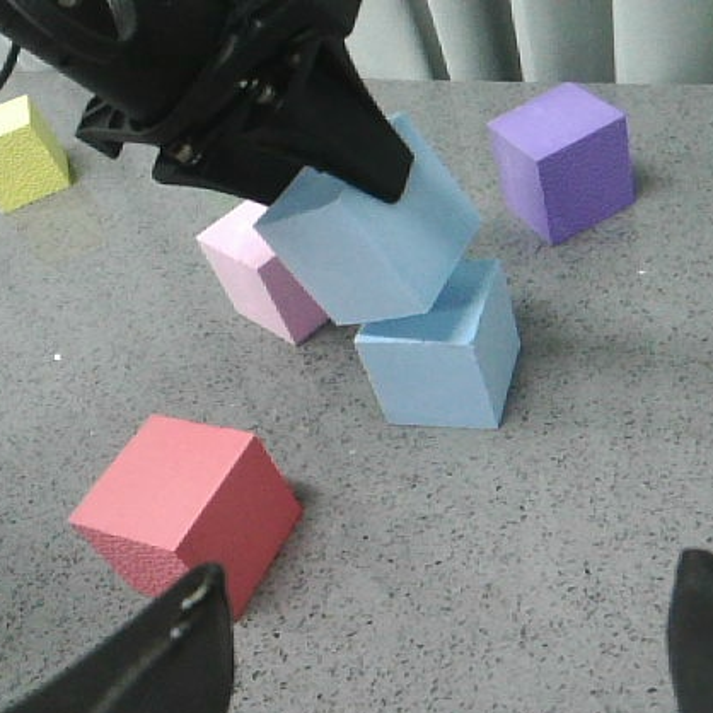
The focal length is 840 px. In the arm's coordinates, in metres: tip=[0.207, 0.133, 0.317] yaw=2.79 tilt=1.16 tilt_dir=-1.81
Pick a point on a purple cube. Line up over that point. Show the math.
Purple cube: pixel (560, 161)
Going straight down, the gripper lands: below the picture
Offset right in the picture ≈ 0.021 m
Offset up in the picture ≈ 0.363 m
Picture right, in the arm's axes = (cos(yaw), sin(yaw)) = (cos(2.79), sin(2.79)) = (-0.939, 0.344)
Picture up, in the arm's axes = (-sin(yaw), cos(yaw)) = (-0.344, -0.939)
Move = offset right × picture right + offset up × picture up = 0.021 × (-0.939, 0.344) + 0.363 × (-0.344, -0.939) = (-0.145, -0.334) m
Target = tip + move = (0.207, 0.133) + (-0.145, -0.334) = (0.062, -0.201) m
Distance to move = √((-0.145)² + (-0.334)²) = 0.364 m
Lined up already (within 0.02 m)? 0.364 ≥ 0.02, so no
